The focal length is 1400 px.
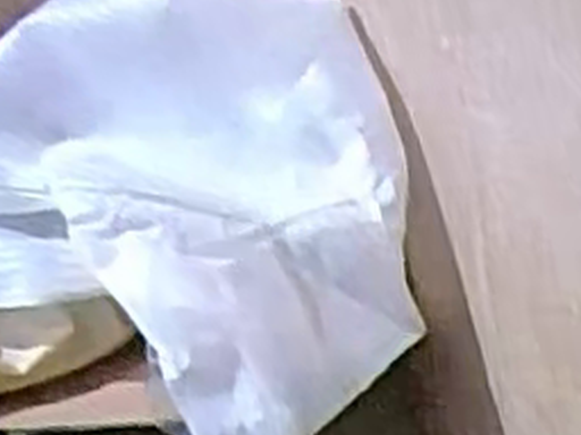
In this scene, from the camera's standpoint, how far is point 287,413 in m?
0.769

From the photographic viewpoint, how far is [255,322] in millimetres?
776

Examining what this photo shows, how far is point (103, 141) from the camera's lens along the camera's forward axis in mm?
878

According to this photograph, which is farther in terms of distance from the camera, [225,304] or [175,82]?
[175,82]

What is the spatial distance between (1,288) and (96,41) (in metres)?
0.165

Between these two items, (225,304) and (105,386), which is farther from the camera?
(105,386)

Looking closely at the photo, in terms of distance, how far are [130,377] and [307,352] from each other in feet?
0.590

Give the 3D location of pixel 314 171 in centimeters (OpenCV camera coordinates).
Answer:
(1.5, -2.9, 86.3)

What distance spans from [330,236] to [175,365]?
0.394ft

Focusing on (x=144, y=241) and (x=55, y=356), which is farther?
(x=55, y=356)

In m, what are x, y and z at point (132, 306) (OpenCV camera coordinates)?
(-0.089, 0.051, 0.797)

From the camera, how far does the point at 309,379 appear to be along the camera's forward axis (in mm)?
761

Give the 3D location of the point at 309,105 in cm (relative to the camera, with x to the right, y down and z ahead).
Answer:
(1.2, -6.9, 85.8)

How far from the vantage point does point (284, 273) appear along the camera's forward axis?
806 mm

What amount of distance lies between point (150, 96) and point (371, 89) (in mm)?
138

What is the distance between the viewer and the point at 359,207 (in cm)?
82.0

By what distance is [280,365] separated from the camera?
76.6cm

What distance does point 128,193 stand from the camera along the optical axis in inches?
33.13

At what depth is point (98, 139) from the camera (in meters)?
0.880

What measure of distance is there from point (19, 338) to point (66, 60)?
0.180 m

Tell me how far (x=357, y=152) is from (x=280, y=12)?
0.102 meters
